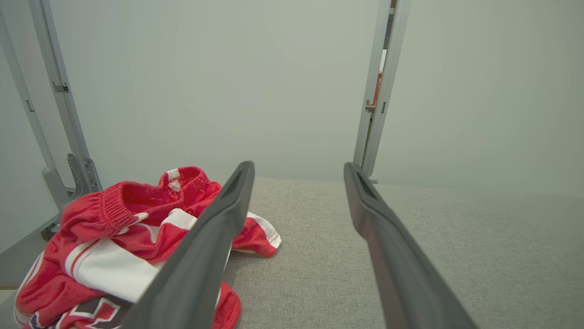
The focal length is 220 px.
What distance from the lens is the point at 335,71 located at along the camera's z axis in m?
0.669

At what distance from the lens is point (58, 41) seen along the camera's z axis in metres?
0.666

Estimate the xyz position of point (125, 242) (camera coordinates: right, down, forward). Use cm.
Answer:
(-14.3, 7.4, 18.7)

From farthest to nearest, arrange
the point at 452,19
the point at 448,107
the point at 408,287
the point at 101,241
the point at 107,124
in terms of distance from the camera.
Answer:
the point at 107,124, the point at 448,107, the point at 452,19, the point at 101,241, the point at 408,287

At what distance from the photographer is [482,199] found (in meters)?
0.454

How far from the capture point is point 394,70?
2.165 feet

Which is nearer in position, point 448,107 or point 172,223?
point 172,223

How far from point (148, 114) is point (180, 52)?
0.797ft

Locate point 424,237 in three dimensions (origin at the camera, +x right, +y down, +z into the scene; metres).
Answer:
(0.196, 0.120, 0.326)

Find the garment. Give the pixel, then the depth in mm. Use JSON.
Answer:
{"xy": [118, 242], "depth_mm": 189}

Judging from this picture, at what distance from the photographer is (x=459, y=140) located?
729mm

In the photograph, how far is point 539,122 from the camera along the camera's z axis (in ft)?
2.259

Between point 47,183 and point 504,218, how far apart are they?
124.6cm

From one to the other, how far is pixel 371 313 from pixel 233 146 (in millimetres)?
656

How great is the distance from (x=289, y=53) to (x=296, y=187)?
1.364 feet

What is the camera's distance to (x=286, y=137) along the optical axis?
758 mm

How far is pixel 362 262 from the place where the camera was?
28.3cm

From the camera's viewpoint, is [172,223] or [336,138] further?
[336,138]
